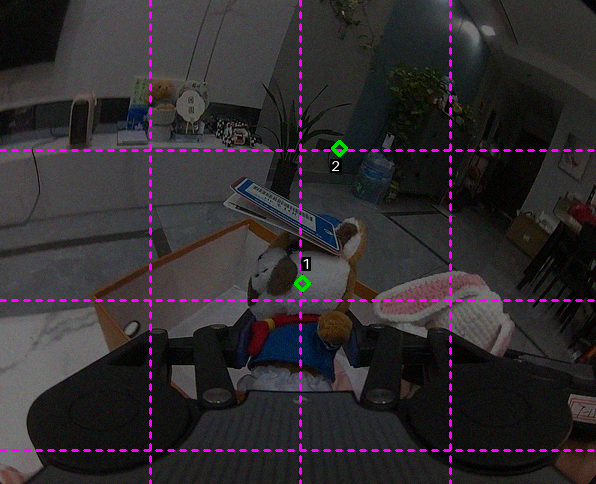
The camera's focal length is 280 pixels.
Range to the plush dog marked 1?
Somewhere near 4.8 in.
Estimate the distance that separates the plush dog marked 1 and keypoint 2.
Roughly 85.3 in.
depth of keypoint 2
82.8 in from the camera.
